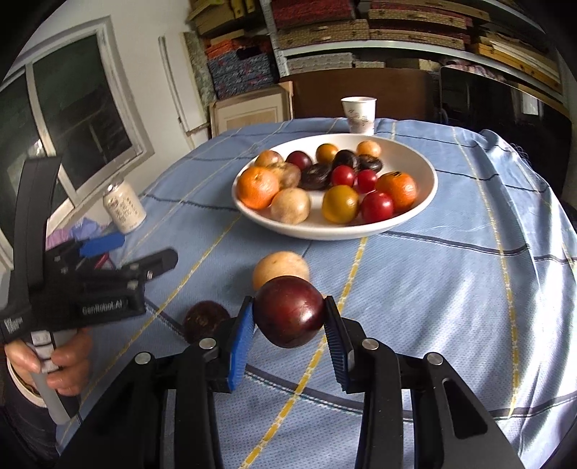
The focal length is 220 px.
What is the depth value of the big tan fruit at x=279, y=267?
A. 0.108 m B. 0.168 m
B
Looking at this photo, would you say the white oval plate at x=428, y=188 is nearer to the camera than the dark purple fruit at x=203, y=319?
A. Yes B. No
B
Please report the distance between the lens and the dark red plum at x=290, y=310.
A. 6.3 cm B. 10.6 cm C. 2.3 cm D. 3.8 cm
B
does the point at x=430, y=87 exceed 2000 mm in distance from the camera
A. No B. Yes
A
